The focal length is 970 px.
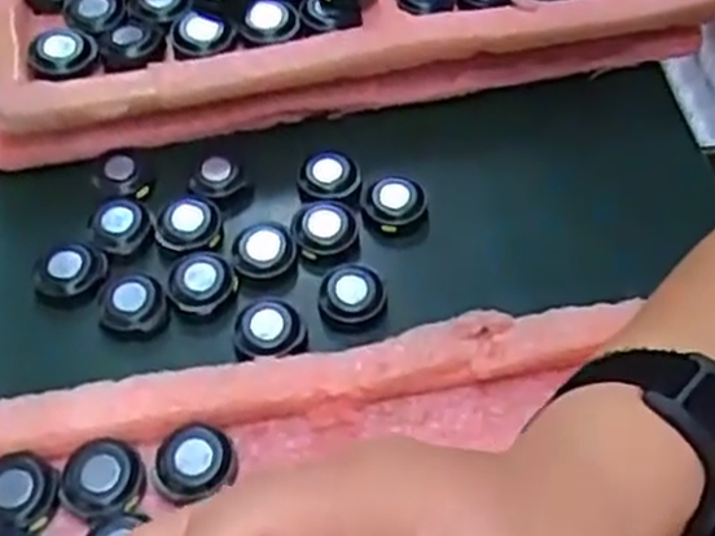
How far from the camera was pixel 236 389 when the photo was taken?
1.268 feet

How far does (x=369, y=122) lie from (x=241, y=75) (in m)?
0.077

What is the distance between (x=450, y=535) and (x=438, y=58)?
31.6cm

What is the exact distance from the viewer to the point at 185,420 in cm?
38.3

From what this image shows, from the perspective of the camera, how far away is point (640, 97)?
51.5 centimetres

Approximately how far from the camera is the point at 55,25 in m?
0.487

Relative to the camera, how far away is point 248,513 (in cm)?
19.7

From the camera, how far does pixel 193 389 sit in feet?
1.265

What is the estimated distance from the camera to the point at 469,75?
1.629ft

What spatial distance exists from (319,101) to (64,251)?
5.61 inches

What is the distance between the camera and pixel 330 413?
1.283ft

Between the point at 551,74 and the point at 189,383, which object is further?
the point at 551,74

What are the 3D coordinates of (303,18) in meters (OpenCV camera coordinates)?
(-0.026, -0.123, 0.478)

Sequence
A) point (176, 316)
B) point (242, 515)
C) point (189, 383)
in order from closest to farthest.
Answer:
1. point (242, 515)
2. point (189, 383)
3. point (176, 316)

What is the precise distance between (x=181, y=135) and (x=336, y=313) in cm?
12.7

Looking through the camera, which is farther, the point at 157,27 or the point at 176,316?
the point at 157,27

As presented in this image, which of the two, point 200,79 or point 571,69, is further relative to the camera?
point 571,69

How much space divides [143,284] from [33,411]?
0.075 m

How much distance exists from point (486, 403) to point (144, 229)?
0.579ft

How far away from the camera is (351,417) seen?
39.3 centimetres

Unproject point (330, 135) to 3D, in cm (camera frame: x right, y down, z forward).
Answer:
(-1.3, -6.9, 50.0)

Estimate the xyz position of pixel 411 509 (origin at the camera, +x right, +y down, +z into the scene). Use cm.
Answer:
(1.2, 5.1, 20.9)

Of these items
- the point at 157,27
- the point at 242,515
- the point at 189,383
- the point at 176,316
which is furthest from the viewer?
the point at 157,27
